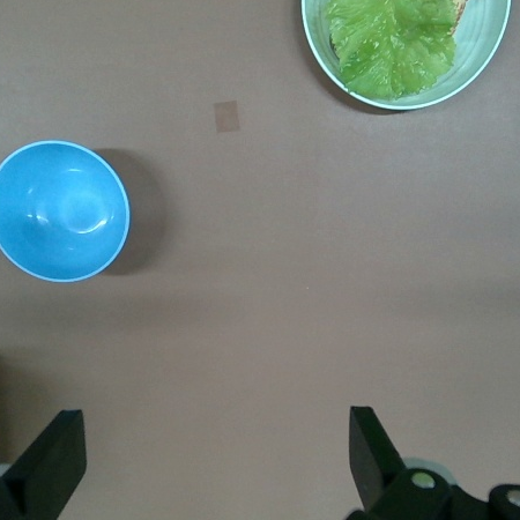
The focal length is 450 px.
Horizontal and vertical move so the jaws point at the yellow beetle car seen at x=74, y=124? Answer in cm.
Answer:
no yellow beetle car in view
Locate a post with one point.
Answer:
not in this picture
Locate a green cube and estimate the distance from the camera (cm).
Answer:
no green cube in view
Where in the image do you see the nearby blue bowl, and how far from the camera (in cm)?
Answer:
x=58, y=210, 47 cm
